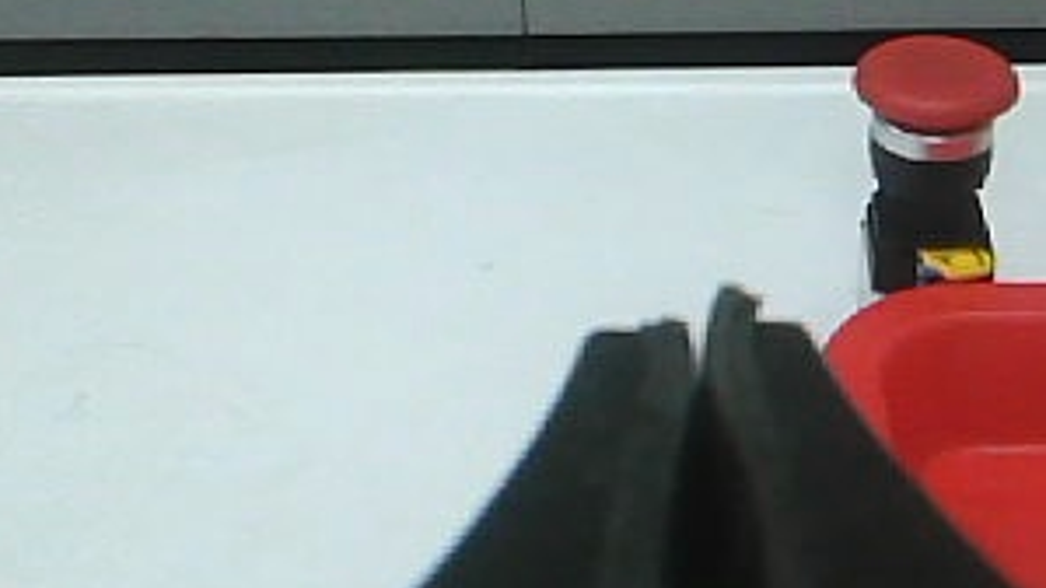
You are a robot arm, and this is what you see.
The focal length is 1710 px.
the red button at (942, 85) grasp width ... 0.04 meters
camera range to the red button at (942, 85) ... 0.39 meters
